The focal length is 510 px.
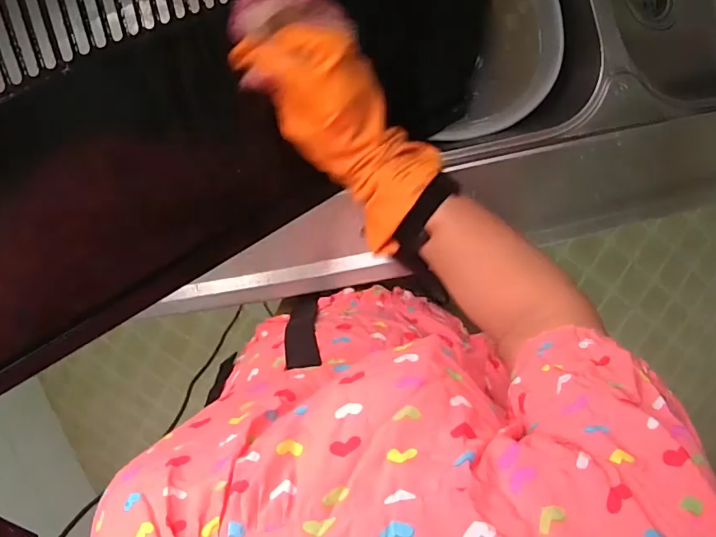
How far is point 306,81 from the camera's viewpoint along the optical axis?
0.369m

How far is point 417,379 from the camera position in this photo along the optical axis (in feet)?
0.941

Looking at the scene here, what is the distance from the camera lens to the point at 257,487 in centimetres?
23.6

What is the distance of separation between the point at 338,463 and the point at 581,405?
13.5cm

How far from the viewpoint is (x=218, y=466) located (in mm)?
268

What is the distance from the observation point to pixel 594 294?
134.9cm

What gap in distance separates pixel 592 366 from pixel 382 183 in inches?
8.70

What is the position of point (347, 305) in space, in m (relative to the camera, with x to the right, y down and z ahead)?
(-0.011, 0.040, 0.543)

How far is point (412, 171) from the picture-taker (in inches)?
16.22

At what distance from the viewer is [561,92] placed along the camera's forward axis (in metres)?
0.548

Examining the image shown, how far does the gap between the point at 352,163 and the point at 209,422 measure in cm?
23.5

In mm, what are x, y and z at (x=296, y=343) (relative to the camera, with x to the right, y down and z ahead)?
(-56, 71, 470)

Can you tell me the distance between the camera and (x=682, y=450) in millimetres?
193

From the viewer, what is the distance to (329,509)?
221mm

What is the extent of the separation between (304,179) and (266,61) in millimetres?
150

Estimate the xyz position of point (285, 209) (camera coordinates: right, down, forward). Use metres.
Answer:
(-0.071, -0.057, 0.491)

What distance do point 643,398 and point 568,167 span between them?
33.0 centimetres
